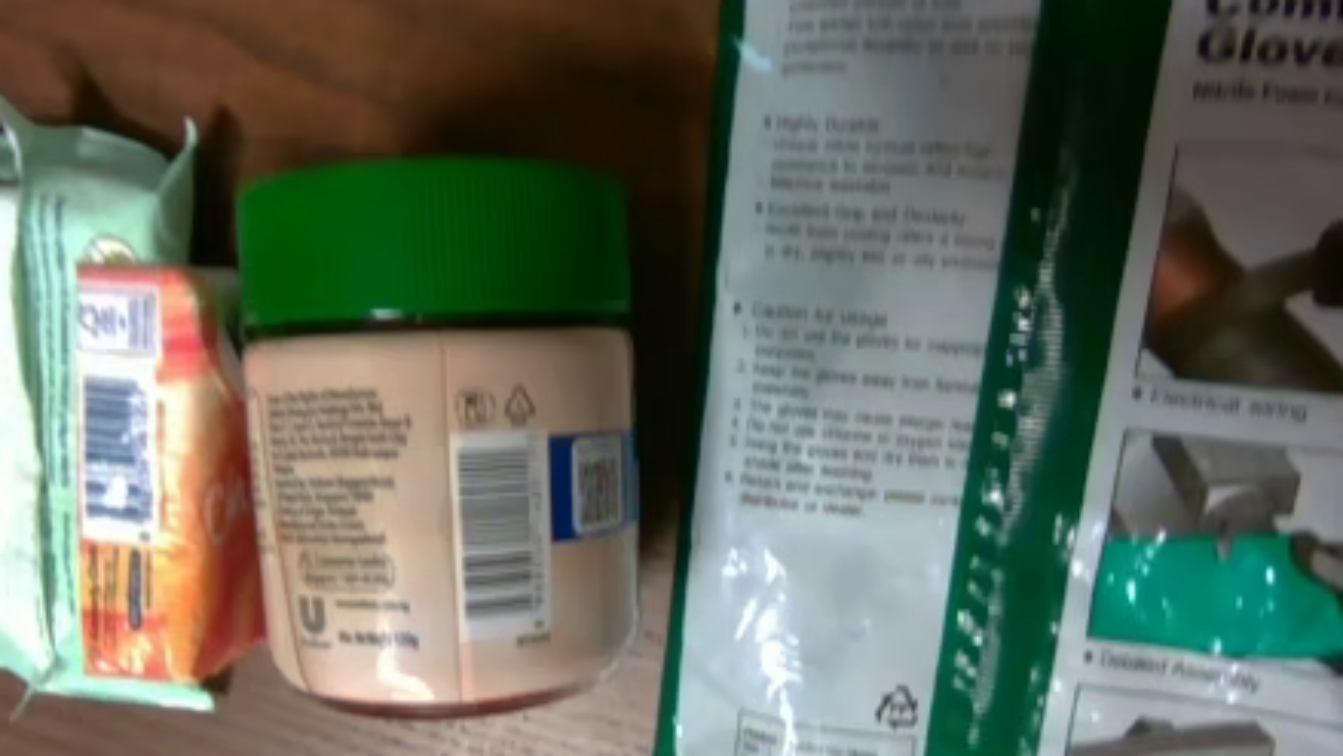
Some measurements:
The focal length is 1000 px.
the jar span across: 6 cm
